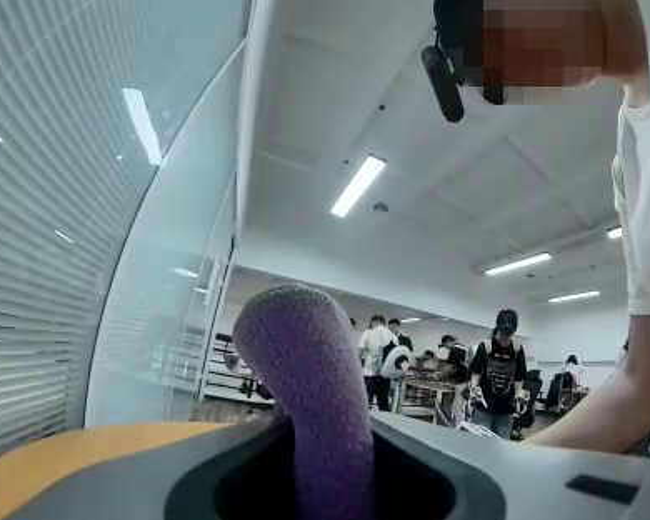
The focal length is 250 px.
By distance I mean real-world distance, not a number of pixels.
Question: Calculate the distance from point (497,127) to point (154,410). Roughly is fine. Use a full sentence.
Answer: A straight line from point (497,127) to point (154,410) would be 4.2 metres long.

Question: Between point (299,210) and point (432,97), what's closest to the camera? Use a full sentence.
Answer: Comparing how far point (299,210) and point (432,97) are from the camera, the nearer is point (432,97).

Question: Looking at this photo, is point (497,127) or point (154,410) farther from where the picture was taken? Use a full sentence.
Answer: Comparing how far point (497,127) and point (154,410) are from the camera, the farther is point (497,127).

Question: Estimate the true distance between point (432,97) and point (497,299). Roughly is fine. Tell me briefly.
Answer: The distance of point (432,97) from point (497,299) is about 5.2 metres.

